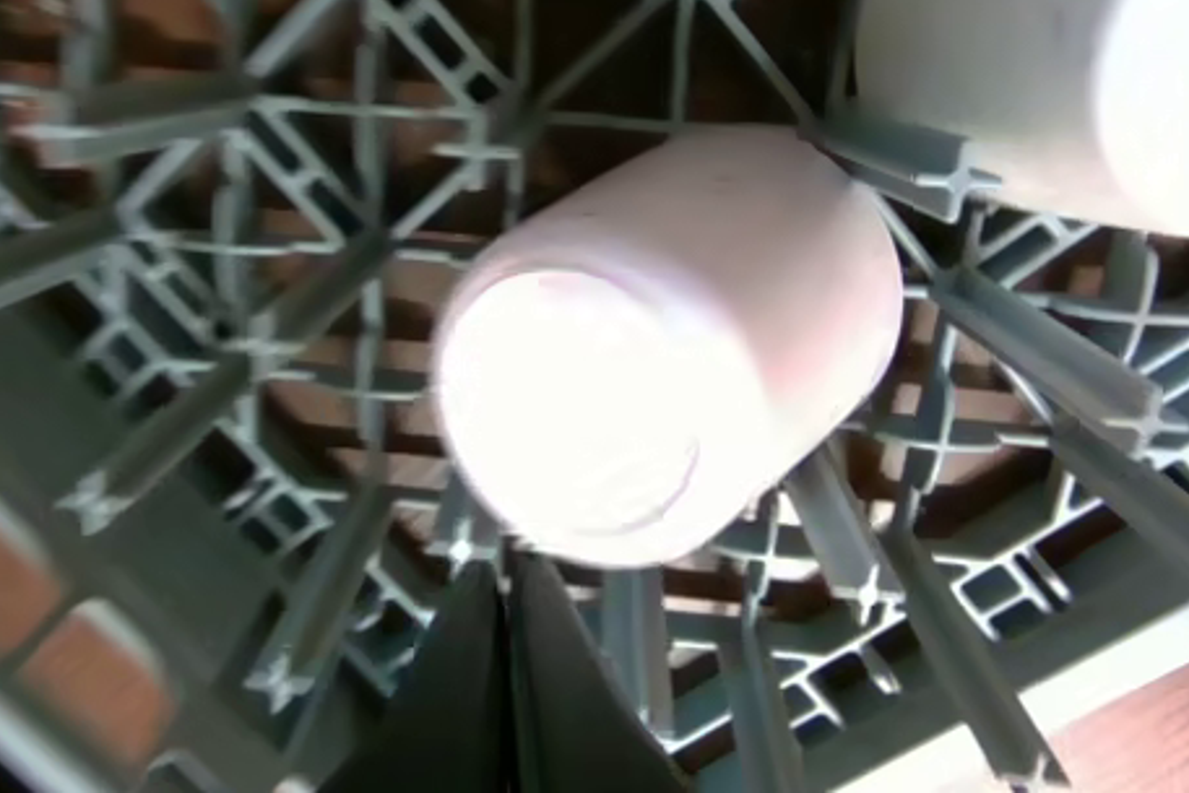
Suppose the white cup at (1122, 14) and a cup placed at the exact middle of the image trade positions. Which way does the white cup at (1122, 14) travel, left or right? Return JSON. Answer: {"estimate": "left"}
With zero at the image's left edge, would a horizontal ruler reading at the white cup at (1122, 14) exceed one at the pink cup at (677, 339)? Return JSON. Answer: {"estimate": "yes"}
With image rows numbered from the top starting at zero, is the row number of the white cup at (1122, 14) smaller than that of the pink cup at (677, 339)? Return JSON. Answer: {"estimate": "yes"}
